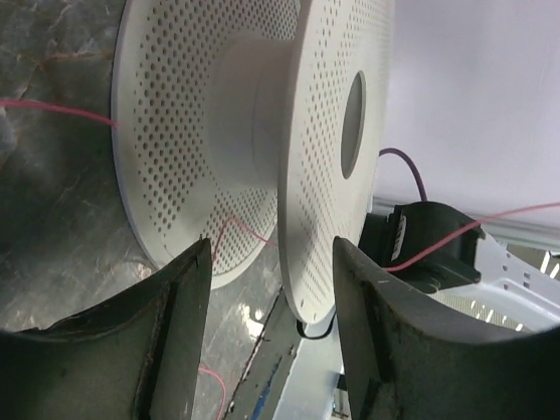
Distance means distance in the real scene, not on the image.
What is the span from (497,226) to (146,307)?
785 mm

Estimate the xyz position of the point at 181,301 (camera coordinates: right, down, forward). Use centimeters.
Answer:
(-2.5, 2.3, 10.1)

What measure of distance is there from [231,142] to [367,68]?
0.076 m

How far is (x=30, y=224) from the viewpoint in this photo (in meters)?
0.113

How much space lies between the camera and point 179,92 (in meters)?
0.166

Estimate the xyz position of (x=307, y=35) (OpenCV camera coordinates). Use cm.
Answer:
(0.7, -4.8, 10.7)

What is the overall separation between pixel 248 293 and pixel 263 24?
0.581 ft

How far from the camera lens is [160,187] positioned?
0.544 ft

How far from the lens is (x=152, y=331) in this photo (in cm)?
7.8

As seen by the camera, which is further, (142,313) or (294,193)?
(294,193)

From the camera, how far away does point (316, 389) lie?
0.586 metres

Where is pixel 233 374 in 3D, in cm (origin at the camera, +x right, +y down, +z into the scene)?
(-3.3, 11.6, 28.1)

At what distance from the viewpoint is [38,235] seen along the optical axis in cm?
11.6

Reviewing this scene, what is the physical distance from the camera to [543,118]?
22.76 inches

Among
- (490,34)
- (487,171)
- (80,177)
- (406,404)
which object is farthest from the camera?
(487,171)

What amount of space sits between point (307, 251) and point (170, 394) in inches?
2.79

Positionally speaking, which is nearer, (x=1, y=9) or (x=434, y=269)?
(x=1, y=9)

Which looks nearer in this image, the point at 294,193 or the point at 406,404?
the point at 406,404

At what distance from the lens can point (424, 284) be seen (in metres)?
0.371

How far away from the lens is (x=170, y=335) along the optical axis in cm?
9.0

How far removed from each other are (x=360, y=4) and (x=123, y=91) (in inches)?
3.90

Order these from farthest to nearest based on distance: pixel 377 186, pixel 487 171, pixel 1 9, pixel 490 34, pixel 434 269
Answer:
pixel 377 186 → pixel 487 171 → pixel 490 34 → pixel 434 269 → pixel 1 9

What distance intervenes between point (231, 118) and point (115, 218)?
0.248 feet
